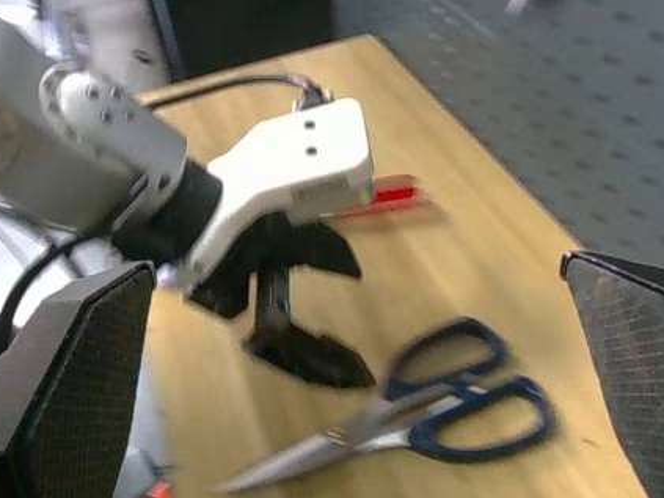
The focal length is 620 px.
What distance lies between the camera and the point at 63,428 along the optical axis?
0.068 meters

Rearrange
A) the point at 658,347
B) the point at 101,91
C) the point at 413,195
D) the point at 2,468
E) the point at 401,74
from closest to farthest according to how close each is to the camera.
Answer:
1. the point at 2,468
2. the point at 658,347
3. the point at 101,91
4. the point at 413,195
5. the point at 401,74

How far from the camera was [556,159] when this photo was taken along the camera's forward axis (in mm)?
438

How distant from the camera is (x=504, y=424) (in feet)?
1.088

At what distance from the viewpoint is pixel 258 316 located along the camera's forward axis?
0.294 metres

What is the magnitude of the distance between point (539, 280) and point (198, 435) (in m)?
0.230

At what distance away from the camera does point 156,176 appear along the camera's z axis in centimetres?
26.2

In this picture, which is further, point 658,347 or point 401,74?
point 401,74

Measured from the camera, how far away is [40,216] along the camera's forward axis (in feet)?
0.838

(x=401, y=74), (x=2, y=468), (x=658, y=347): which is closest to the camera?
(x=2, y=468)

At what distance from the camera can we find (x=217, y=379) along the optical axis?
371 mm

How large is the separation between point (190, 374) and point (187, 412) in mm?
25

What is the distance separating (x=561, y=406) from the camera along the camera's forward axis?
33.7 cm

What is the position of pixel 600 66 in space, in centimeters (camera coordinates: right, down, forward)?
(15.8, -10.8, 36.7)

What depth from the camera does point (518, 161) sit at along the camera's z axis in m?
0.480

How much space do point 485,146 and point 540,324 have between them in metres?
0.188

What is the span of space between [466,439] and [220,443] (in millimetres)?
133

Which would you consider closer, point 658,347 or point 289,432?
point 658,347

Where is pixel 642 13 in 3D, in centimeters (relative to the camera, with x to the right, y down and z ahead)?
(16.2, -12.3, 32.3)

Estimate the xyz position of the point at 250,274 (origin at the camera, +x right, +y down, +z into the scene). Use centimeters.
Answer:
(-3.9, 1.2, 29.7)

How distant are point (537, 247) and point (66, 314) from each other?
0.384m

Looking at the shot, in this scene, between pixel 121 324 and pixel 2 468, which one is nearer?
pixel 2 468

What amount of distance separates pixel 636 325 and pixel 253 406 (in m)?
0.293
